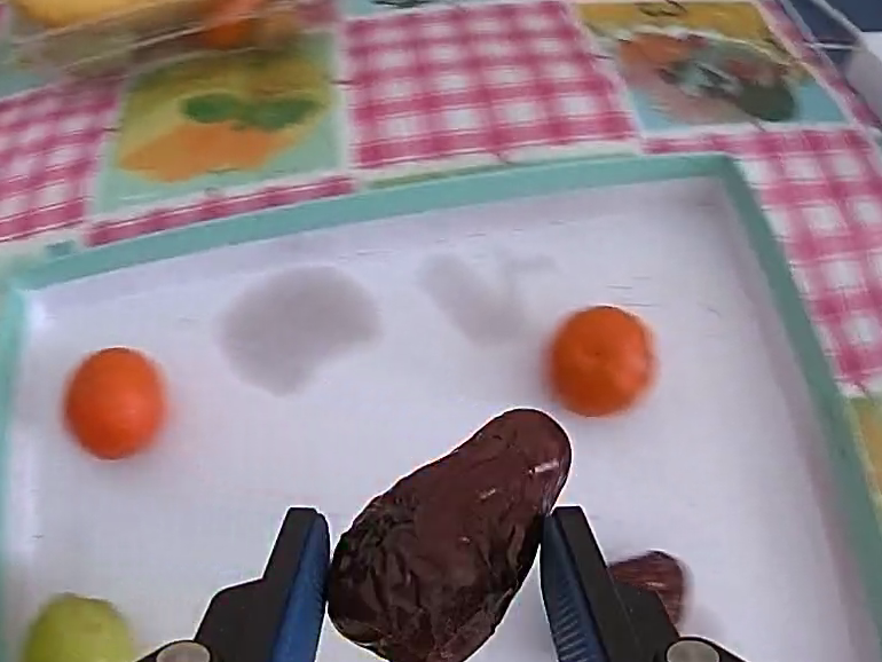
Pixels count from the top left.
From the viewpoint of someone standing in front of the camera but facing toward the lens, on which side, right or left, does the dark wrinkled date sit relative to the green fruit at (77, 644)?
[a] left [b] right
a
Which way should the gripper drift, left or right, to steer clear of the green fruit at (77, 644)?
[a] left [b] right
b
